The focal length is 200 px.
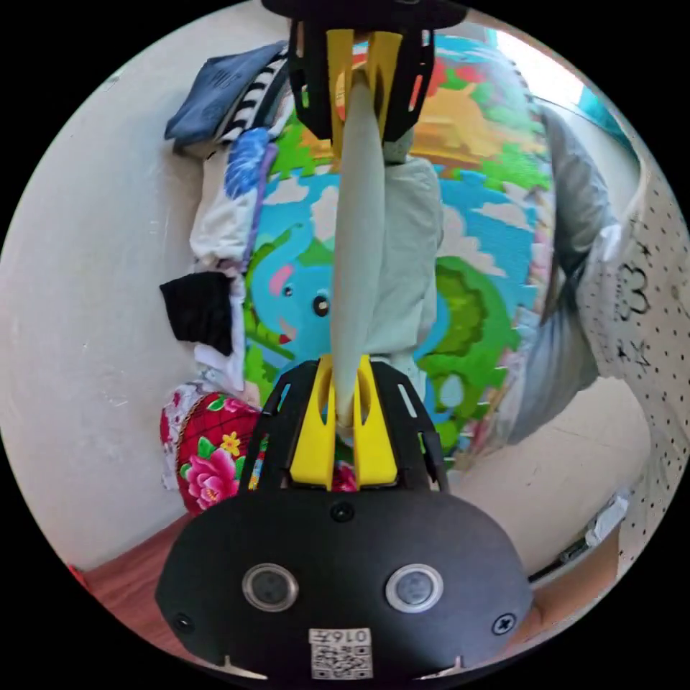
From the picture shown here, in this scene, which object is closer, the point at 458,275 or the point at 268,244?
the point at 458,275

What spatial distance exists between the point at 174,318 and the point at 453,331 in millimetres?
989

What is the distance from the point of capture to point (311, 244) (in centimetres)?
45.7

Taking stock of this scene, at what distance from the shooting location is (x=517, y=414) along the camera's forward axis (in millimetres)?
329

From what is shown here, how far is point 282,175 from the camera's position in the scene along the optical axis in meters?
0.444

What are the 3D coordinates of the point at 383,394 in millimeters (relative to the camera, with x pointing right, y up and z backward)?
(17, -20, -90)

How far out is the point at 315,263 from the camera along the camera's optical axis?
463 mm

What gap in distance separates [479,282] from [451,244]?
88mm

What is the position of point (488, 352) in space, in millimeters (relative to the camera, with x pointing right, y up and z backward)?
(275, -3, -336)

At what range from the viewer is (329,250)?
0.438 metres

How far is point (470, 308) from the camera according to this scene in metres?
0.334

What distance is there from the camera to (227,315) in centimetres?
60.5

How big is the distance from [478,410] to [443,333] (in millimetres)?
184

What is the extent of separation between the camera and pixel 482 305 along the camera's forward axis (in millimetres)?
322

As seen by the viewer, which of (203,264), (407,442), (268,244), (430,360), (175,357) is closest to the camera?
(407,442)

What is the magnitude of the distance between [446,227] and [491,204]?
105 millimetres

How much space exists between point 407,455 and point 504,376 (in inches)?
15.62

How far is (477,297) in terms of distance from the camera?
1.058 feet

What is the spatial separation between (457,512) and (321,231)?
52.5 centimetres

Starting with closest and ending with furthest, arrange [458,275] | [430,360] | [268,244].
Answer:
[458,275] → [430,360] → [268,244]

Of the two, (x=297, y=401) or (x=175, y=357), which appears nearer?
(x=297, y=401)

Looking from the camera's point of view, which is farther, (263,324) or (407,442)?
(263,324)

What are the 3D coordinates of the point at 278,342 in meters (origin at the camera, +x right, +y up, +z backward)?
(-0.200, 0.025, -0.576)
